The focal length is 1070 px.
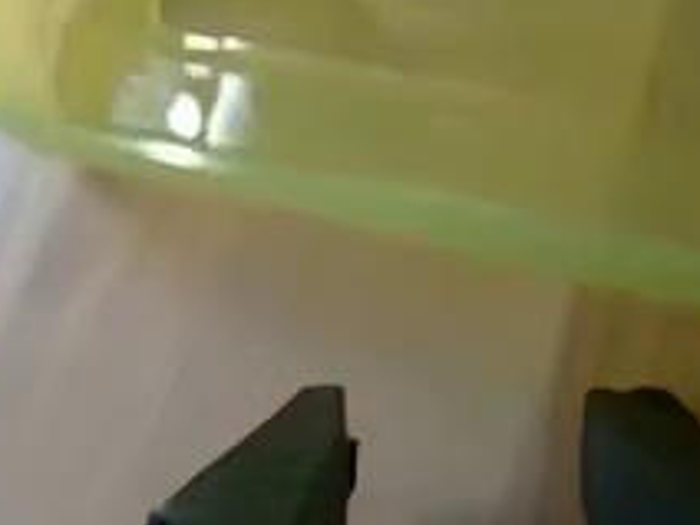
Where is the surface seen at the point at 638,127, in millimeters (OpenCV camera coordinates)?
(30, -14, 110)

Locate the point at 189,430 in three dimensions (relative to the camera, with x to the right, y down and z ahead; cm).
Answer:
(-1.7, 1.8, 11.3)

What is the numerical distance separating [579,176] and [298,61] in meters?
0.039

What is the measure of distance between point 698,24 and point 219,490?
0.233 ft

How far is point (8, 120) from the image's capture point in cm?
13.9

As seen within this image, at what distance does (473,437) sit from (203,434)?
2.9 cm

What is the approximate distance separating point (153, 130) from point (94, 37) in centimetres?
1.8

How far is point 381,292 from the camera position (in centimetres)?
11.1

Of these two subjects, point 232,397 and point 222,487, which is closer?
point 222,487

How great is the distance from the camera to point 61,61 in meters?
0.140

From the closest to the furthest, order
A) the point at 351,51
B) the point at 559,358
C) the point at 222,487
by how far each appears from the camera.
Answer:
the point at 222,487
the point at 559,358
the point at 351,51

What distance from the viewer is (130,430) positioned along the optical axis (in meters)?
0.115

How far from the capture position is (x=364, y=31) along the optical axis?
12.8cm

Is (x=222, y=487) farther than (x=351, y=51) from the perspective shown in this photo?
No

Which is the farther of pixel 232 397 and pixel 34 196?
pixel 34 196

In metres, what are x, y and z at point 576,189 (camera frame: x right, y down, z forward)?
(0.023, -0.007, 0.109)

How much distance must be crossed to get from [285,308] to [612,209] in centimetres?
3.6

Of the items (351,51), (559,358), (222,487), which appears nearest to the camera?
(222,487)

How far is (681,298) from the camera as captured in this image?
0.099 m

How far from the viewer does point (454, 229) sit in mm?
112

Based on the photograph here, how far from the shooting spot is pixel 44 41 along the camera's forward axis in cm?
14.2

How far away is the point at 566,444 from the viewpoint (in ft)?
0.325

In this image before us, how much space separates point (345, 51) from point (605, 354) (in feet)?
0.164
